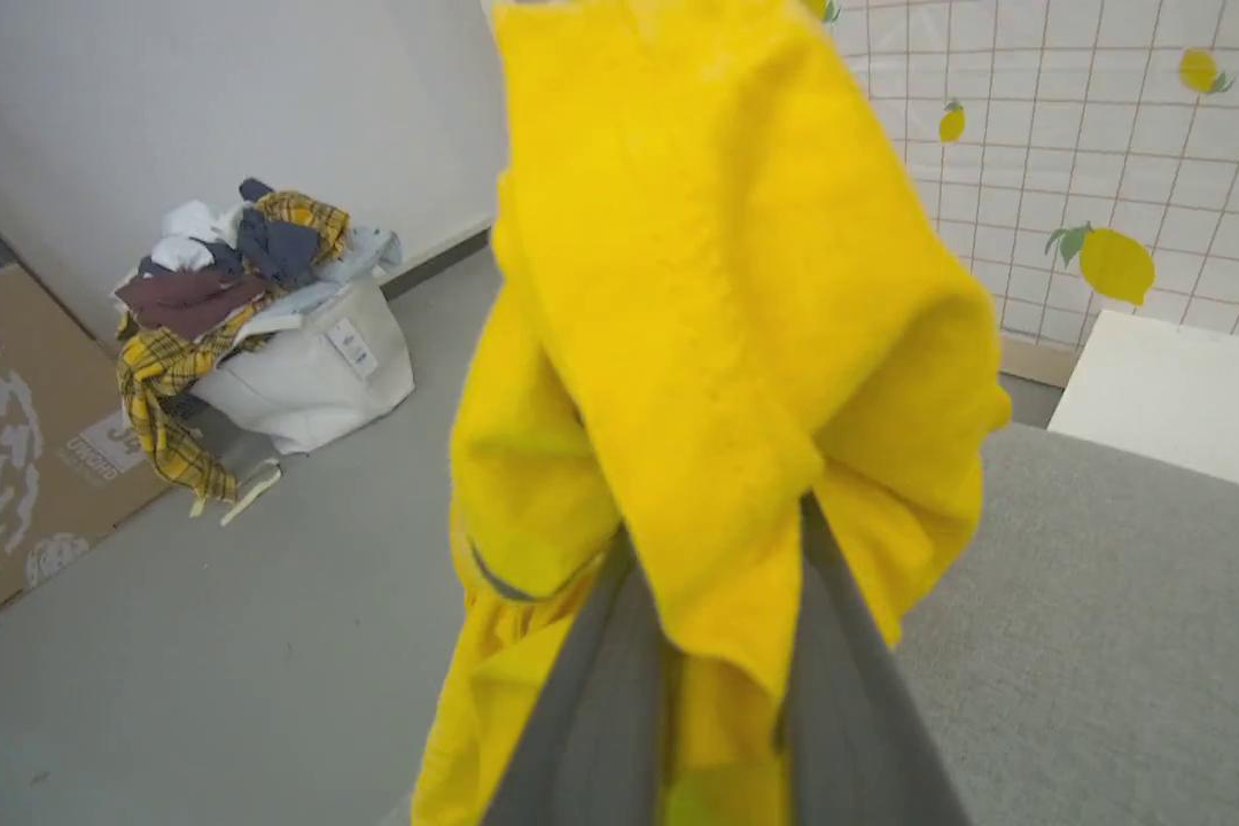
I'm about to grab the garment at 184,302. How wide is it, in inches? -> Something like 3.8 in.
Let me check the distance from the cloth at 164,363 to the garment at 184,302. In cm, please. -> Best guess: 9.7 cm.
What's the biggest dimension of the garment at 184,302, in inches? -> I'd say 6.9 in.
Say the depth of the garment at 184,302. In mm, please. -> Its depth is about 807 mm.
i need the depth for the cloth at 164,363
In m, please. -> It's 0.811 m away.
